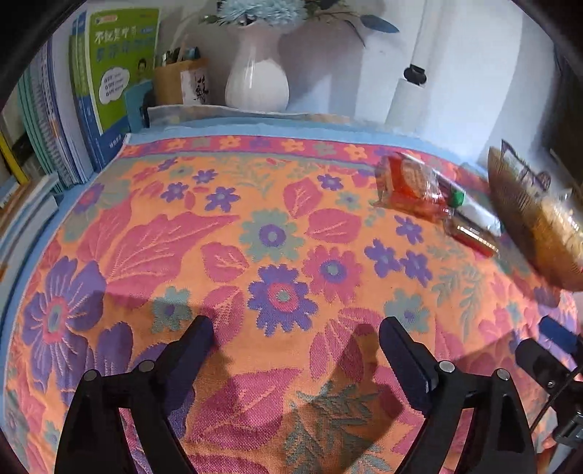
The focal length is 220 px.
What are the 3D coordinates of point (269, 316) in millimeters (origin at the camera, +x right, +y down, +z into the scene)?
(-13, 33, 122)

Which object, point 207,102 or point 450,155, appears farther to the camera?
point 207,102

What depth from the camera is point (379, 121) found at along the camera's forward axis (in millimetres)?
340

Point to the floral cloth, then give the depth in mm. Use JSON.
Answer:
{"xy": [255, 233], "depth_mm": 156}

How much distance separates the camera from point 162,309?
115 mm

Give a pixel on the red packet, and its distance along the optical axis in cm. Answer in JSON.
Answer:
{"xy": [408, 182], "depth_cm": 17.7}

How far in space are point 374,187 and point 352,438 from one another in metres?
0.210

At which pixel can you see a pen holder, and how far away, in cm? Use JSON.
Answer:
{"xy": [179, 82], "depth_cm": 21.7}

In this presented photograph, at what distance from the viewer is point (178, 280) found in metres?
0.128

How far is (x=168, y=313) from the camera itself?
0.377 feet

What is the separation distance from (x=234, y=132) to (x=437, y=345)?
11.98 inches

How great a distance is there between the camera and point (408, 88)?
22.6 cm

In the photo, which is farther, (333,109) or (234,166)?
(333,109)

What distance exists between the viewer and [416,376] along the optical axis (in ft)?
0.224

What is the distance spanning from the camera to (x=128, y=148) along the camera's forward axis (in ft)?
0.741

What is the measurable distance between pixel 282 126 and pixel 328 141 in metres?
0.063

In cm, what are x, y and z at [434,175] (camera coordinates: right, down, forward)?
(14.7, -8.5, 18.7)

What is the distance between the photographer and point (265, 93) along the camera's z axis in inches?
9.45

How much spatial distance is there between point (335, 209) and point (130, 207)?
0.185 m

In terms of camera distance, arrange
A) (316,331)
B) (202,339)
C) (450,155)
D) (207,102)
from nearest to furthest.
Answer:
(202,339) < (316,331) < (450,155) < (207,102)
